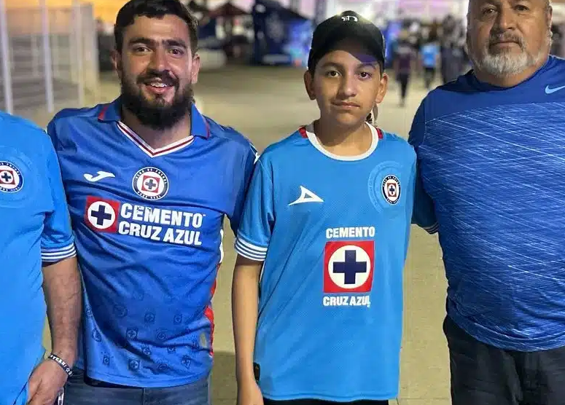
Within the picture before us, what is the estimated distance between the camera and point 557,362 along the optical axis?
7.53 ft

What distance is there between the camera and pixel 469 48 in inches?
96.1

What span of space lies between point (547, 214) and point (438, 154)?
1.21 ft

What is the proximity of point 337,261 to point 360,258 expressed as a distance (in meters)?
0.07

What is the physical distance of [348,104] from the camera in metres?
2.29

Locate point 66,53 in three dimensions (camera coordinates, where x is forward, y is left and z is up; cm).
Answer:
(2007, 519, 357)

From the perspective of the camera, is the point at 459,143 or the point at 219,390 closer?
the point at 459,143

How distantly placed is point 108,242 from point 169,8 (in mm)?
688

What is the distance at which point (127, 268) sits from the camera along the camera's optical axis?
2.28 m

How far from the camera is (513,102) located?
2324 mm

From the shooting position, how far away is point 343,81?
2317 millimetres

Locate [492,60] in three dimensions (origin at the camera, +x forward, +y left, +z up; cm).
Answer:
(233, -61, 41)

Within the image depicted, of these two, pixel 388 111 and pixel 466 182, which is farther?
pixel 388 111

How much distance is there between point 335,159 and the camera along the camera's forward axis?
2.33 m

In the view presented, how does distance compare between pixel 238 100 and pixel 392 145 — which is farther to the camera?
pixel 238 100

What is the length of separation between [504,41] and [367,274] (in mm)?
780

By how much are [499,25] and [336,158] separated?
0.61 metres

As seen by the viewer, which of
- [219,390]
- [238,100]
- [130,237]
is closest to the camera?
[130,237]

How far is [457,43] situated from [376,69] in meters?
28.0

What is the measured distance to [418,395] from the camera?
4.48m

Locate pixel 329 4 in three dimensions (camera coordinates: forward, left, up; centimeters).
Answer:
(5217, -308, 1262)

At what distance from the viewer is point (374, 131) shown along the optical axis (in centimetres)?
243

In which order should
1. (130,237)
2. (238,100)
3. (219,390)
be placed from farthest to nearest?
(238,100) → (219,390) → (130,237)
